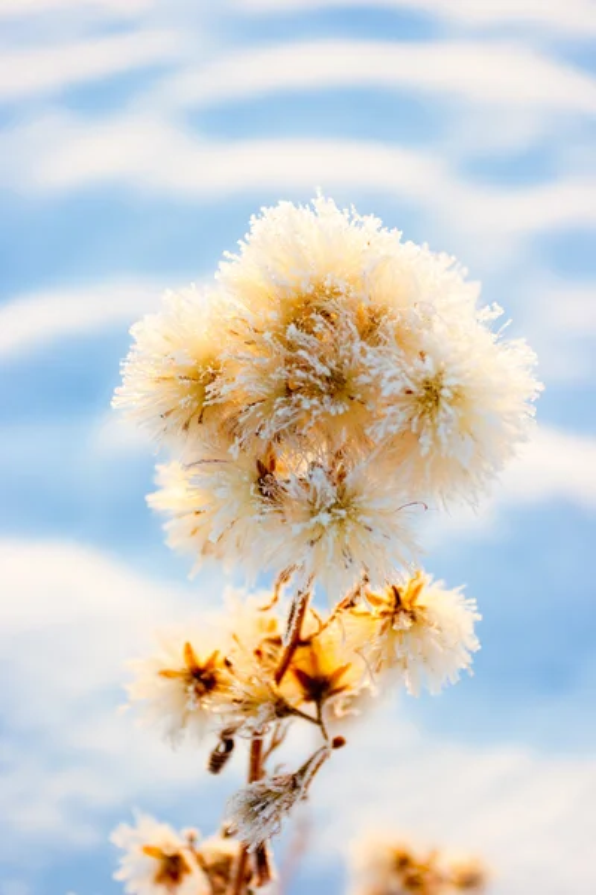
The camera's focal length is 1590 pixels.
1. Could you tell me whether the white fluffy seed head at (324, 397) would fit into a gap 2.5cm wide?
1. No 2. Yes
1
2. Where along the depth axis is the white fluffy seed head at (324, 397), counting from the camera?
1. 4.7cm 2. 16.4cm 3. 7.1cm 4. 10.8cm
2
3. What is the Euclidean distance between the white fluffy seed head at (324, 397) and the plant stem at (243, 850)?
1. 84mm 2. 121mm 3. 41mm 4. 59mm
4
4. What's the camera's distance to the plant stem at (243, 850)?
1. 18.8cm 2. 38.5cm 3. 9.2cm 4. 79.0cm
1
